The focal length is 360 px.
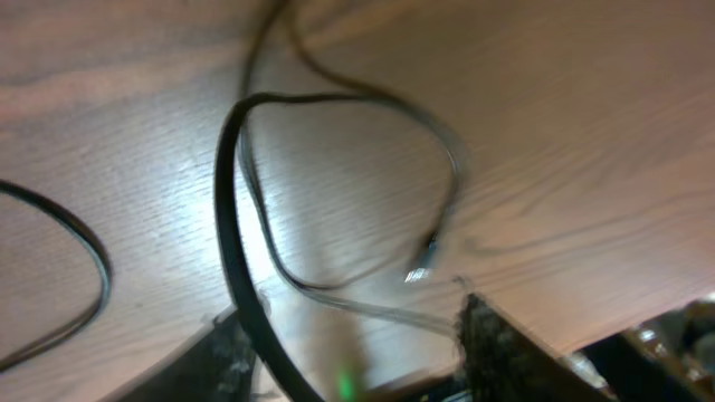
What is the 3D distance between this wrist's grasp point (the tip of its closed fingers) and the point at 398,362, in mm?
309

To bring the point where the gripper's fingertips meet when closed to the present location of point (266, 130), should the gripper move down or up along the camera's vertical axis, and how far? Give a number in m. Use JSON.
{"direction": "up", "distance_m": 0.075}

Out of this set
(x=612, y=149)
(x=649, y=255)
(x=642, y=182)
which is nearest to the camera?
(x=612, y=149)

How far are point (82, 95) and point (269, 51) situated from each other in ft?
0.310

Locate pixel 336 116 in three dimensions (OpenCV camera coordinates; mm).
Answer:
(-10, -49, 217)

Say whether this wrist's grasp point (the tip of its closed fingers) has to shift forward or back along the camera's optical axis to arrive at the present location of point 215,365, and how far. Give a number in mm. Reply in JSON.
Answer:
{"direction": "back", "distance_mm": 31}

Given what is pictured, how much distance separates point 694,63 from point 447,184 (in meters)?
0.206

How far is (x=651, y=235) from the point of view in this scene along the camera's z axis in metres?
0.370

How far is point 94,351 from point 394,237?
0.235 metres

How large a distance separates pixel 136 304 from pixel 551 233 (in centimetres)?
34.0

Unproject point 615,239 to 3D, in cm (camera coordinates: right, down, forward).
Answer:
(26.0, 4.0, 35.8)

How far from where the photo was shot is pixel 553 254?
34.4 cm

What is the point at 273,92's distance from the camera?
7.87 inches

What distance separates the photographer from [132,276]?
236 millimetres

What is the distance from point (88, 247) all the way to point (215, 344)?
0.650ft

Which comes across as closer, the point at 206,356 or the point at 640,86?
the point at 206,356

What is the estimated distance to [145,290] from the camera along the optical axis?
0.245 m

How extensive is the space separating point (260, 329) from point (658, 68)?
1.070 feet

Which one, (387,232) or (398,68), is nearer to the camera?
(398,68)

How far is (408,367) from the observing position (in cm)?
38.0

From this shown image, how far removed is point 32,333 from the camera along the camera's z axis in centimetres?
23.9

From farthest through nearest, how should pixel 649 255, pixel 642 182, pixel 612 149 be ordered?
1. pixel 649 255
2. pixel 642 182
3. pixel 612 149

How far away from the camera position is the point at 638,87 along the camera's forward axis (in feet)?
0.872

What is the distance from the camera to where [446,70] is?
0.722ft

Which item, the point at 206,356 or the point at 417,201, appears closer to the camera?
the point at 206,356

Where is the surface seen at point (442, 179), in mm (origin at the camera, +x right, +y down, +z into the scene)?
(64, -15, 262)

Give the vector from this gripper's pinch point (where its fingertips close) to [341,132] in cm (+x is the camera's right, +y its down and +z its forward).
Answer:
(-0.8, -7.6, 12.8)
